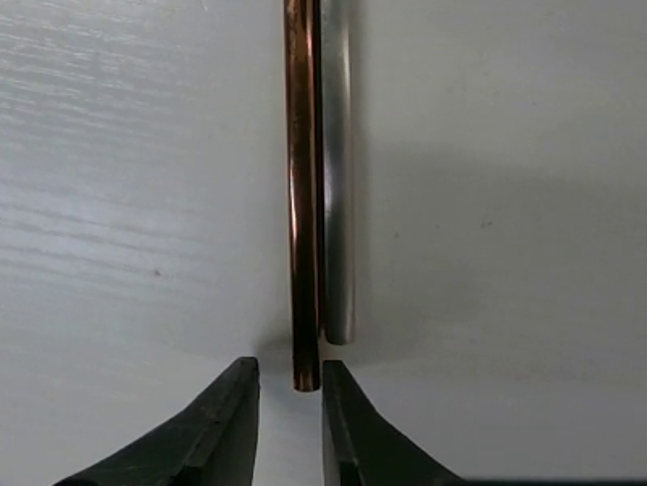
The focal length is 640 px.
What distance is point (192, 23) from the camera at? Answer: Depth: 12.2 cm.
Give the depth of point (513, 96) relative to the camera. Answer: Estimated at 12.6 cm.
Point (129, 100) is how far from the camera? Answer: It's about 12.8 cm away.
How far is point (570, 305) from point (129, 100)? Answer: That's roughly 10.6 cm.
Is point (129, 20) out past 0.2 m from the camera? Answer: No.
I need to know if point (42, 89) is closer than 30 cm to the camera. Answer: Yes.
